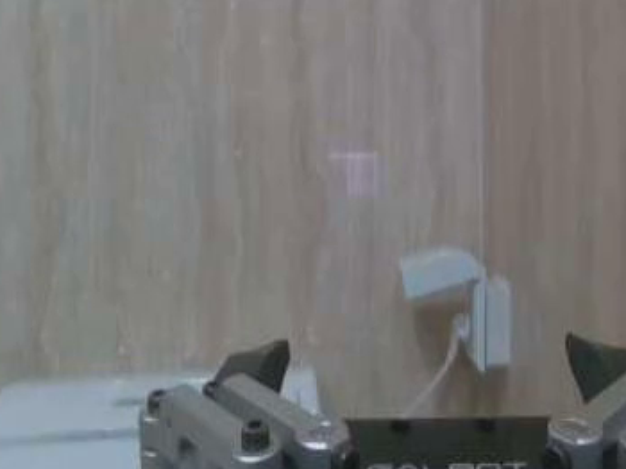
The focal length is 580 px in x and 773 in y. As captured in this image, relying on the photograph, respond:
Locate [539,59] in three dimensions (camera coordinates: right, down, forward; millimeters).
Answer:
(289, -167, 697)

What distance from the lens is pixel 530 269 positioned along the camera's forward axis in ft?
2.428

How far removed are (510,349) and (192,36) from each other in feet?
1.979

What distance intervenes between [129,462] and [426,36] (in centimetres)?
60.7

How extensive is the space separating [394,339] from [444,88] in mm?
304

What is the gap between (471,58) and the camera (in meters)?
0.879

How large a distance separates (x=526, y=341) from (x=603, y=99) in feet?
1.074

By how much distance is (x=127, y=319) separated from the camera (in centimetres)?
94.2

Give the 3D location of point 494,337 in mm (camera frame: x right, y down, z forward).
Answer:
(256, 108, 794)

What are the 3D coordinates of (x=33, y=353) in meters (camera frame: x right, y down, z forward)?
(-0.406, 0.129, 0.943)

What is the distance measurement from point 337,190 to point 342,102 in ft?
0.338

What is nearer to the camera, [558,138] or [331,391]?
[558,138]

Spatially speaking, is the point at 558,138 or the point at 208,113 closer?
the point at 558,138

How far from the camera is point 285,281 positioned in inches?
36.38

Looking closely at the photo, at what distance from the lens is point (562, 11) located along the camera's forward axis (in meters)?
0.611

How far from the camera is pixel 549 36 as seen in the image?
652 millimetres

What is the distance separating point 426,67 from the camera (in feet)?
2.911

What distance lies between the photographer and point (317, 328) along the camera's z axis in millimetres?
922

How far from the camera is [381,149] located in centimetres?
89.1

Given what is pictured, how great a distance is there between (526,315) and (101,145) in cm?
66.6

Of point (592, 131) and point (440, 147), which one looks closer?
point (592, 131)
